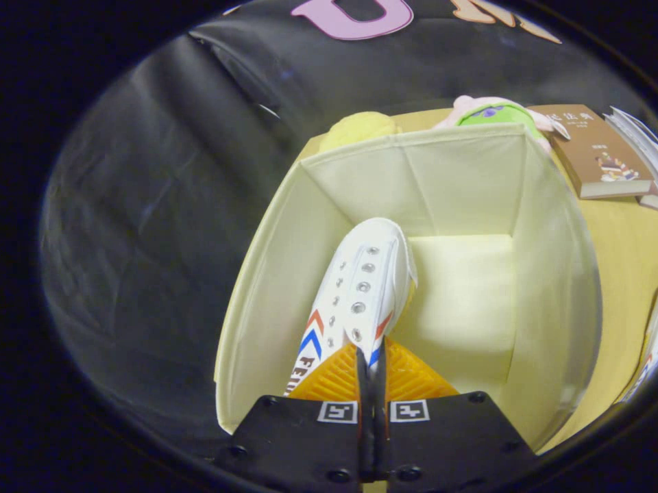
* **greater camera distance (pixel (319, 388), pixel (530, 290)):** Pixel (530, 290)
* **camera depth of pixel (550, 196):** 83 millimetres
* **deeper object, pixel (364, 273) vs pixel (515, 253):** Pixel (515, 253)
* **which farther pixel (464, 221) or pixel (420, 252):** Pixel (420, 252)
